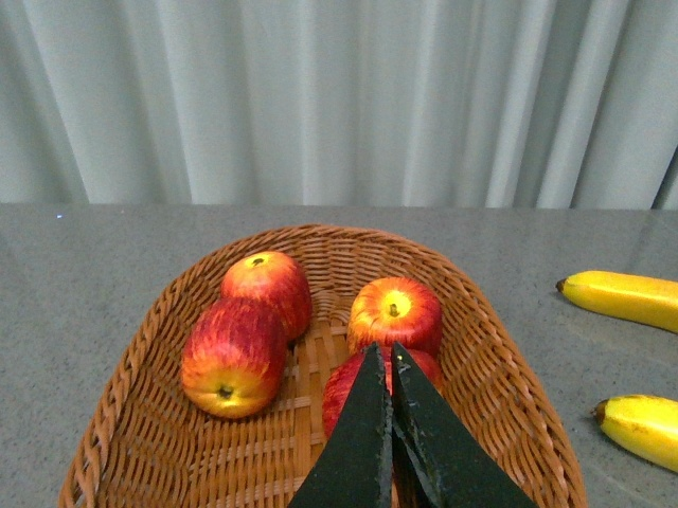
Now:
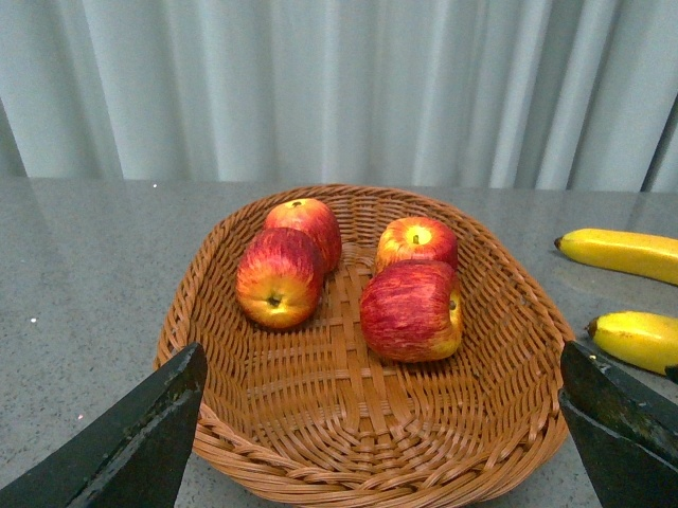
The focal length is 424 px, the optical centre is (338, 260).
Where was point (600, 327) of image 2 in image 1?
[609, 415]
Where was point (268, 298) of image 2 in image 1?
[218, 390]
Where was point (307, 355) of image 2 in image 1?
[264, 454]
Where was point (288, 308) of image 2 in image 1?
[242, 400]
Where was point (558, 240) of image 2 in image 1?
[561, 283]
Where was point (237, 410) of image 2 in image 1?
out of view
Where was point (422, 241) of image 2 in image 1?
[400, 312]
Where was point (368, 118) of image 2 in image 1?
[352, 132]
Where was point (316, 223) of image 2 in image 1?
[278, 288]
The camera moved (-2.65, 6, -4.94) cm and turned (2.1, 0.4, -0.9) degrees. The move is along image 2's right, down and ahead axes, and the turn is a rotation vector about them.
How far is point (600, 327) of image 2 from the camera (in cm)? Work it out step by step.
Match in image 1: (609, 415)
Lens distortion: small
Corrected for the turn = (609, 415) rotated by (-2.1, -0.4, 0.9) degrees = (606, 436)
Disparity in y = 436 − 327 = 109 px
Pixels from centre = 436 − 260 = 176 px
Depth = (focal length × move down − pixels from centre × move ahead) ÷ disparity = (424 × 6 − 176 × (-4.94)) ÷ 109 = (2544 − (-869.44)) ÷ 109 = 3413.44 ÷ 109 = 31.3 cm
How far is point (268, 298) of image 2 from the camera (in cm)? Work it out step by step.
Match in image 1: (218, 390)
Lens distortion: small
Corrected for the turn = (218, 390) rotated by (-2.1, -0.4, 0.9) degrees = (211, 406)
Disparity in y = 406 − 298 = 108 px
Pixels from centre = 406 − 260 = 146 px
Depth = (focal length × move down − pixels from centre × move ahead) ÷ disparity = (424 × 6 − 146 × (-4.94)) ÷ 108 = (2544 − (-721.24)) ÷ 108 = 3265.24 ÷ 108 = 30.2 cm
